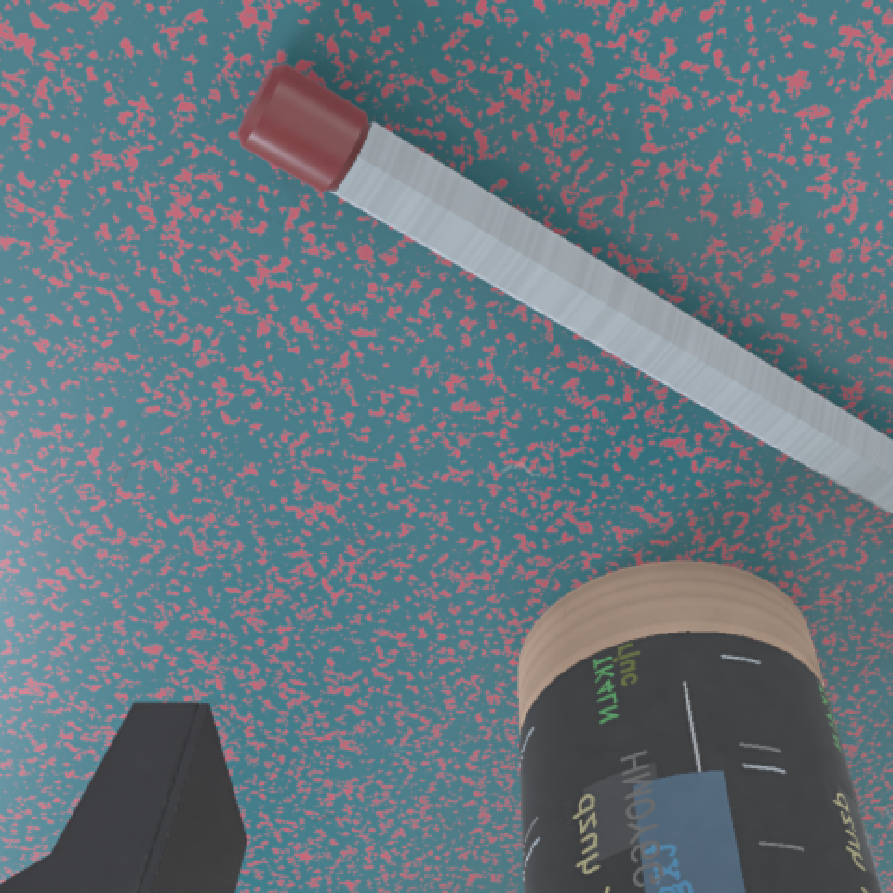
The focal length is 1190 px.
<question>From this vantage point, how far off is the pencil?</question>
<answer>about 14.5 cm</answer>
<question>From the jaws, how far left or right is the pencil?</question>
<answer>right 0.1 cm</answer>
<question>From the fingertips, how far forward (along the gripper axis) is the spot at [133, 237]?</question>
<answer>about 6.7 cm</answer>
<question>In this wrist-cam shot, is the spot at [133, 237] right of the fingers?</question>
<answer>nope</answer>
